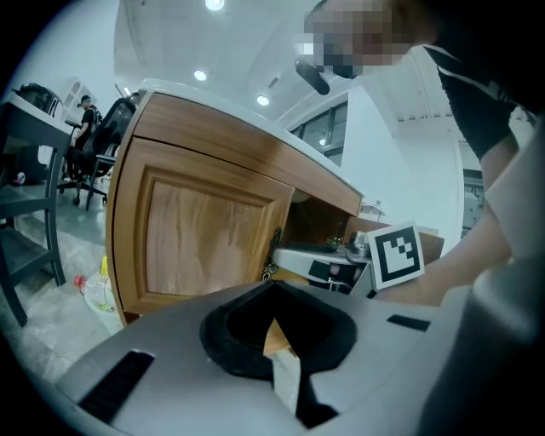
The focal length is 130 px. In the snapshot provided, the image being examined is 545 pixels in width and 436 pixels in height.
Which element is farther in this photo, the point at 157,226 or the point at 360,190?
the point at 360,190

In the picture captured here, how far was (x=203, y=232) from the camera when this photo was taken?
17.9 centimetres

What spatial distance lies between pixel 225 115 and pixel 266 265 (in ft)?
0.854

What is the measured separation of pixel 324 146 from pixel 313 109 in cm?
170.5

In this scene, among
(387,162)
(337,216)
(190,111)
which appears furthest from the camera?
(387,162)

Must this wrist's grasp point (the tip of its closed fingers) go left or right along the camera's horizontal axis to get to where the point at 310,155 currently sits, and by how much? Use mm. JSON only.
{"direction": "right", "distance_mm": 70}

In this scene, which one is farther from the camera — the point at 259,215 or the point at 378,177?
the point at 378,177

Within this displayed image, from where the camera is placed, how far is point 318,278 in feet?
0.510

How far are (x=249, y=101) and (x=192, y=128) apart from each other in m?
6.268

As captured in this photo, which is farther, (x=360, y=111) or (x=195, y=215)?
(x=360, y=111)

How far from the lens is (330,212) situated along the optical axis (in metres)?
0.459

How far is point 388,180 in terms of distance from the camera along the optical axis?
1833 millimetres

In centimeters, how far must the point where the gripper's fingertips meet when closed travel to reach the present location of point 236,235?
11.7

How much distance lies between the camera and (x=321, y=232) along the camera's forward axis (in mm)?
488

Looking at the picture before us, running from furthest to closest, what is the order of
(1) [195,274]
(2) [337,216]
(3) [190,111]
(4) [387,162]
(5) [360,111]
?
(5) [360,111] → (4) [387,162] → (2) [337,216] → (1) [195,274] → (3) [190,111]

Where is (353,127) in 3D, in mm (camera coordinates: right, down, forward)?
(2065, -2234, 2559)

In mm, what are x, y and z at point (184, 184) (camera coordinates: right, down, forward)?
(-122, -43, 156)

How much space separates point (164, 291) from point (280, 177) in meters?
0.280

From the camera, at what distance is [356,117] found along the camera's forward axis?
2.493 m

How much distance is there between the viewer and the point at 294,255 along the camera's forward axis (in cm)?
16.2

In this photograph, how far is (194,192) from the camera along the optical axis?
0.165m

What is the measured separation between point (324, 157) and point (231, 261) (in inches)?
11.47

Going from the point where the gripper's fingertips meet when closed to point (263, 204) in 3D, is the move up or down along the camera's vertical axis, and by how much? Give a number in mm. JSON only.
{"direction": "up", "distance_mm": 71}

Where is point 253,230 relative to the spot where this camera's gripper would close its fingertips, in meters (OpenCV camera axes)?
(-0.041, -0.027, 0.107)

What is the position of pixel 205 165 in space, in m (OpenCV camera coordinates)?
(-0.094, -0.069, 0.162)

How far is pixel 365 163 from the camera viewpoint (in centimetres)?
225.7

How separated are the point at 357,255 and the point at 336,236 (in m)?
0.304
